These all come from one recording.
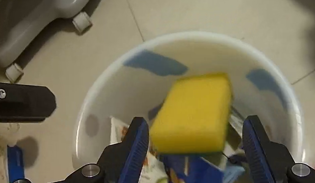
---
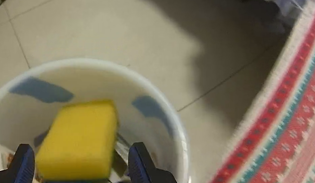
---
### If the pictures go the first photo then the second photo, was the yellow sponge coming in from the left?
no

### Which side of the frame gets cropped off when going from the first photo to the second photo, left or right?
left

